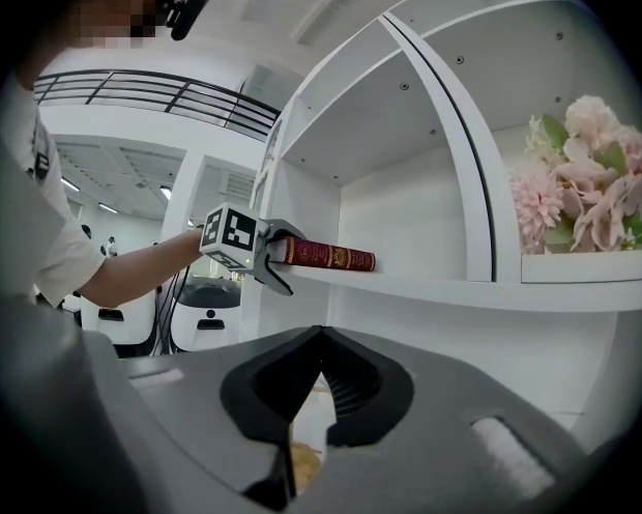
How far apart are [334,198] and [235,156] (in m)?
1.692

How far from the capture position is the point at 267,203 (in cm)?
38.7

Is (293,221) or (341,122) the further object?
(293,221)

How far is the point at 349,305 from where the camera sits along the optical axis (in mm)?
474

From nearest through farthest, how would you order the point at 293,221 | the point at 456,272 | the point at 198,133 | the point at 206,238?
1. the point at 206,238
2. the point at 456,272
3. the point at 293,221
4. the point at 198,133

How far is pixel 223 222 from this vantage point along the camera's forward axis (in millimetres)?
189

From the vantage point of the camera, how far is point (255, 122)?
174.5cm

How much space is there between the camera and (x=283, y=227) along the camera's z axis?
0.306 metres

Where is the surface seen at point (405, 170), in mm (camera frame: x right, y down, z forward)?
(216, -221, 340)

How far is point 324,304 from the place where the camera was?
19.70 inches

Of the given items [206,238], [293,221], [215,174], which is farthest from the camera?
[215,174]

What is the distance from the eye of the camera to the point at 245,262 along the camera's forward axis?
8.64 inches

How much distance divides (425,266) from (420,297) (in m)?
0.245

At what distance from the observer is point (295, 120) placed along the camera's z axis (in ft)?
1.394

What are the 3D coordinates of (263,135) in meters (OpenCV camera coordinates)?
(-0.836, -1.752, 1.838)

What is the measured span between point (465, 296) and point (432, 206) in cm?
29.5

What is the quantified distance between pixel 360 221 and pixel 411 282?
373mm

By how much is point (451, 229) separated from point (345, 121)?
30.9cm

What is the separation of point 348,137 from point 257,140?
6.392 ft

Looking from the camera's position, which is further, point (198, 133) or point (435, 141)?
point (198, 133)

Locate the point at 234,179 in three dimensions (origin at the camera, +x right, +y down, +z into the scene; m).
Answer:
(-1.301, -1.151, 2.032)

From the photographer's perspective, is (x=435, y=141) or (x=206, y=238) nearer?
(x=206, y=238)

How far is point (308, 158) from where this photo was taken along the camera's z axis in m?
0.397
